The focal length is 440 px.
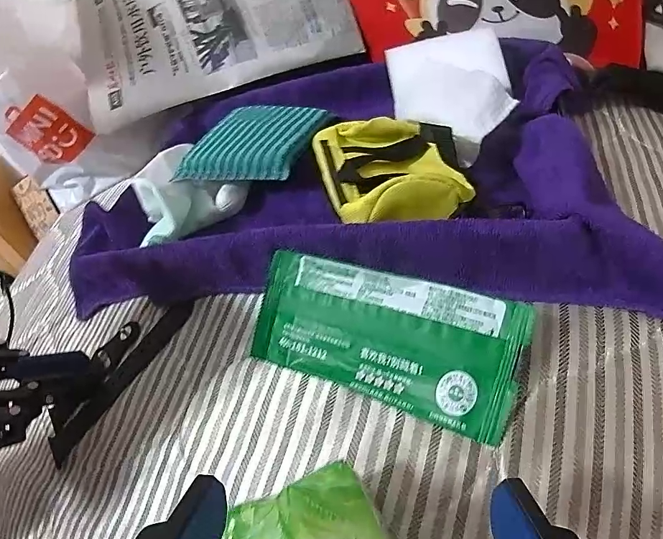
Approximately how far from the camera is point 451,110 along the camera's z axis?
0.23m

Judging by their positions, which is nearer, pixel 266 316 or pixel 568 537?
pixel 568 537

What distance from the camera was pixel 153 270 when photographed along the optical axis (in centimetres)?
25.9

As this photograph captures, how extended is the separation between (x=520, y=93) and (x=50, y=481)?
39.6cm

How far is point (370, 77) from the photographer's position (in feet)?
1.12

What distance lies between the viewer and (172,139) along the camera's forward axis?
0.39m

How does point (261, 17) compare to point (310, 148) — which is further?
point (261, 17)

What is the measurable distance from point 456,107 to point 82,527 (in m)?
0.31

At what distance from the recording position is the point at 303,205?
28.2cm

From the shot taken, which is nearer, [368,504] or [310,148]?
[368,504]

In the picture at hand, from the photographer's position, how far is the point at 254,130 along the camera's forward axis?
32.1 cm

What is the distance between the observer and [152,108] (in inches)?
15.37

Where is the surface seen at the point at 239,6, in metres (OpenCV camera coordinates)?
(-0.084, -0.243, 0.343)

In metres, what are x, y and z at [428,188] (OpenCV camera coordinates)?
(0.044, -0.038, 0.199)

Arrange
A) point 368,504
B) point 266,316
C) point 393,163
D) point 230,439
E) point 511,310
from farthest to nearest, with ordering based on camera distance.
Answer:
point 393,163 → point 266,316 → point 230,439 → point 511,310 → point 368,504

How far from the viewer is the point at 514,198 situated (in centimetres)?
21.9

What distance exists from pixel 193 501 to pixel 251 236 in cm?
15.1

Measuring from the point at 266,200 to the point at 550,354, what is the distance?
8.28 inches

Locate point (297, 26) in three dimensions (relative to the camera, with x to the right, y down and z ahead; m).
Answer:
(-0.032, -0.216, 0.347)

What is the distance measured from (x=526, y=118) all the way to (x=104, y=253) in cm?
28.6

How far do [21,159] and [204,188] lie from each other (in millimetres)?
342

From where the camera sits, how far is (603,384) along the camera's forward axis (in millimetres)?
143

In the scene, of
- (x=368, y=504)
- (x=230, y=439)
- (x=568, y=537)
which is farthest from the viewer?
(x=230, y=439)
